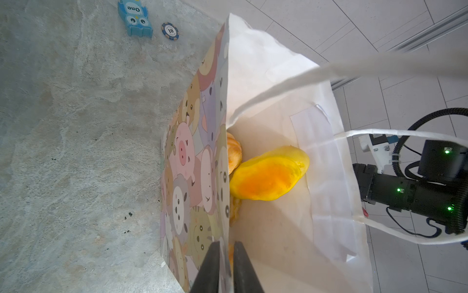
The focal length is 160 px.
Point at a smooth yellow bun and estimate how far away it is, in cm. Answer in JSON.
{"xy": [268, 174], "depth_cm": 20.7}
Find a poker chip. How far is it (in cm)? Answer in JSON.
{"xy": [170, 30], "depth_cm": 38.0}
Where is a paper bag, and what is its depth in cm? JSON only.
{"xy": [266, 63], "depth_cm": 15.5}
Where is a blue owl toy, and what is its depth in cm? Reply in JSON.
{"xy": [134, 17], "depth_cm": 32.9}
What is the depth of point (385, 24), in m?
0.539
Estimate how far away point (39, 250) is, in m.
0.217
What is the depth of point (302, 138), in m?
0.217
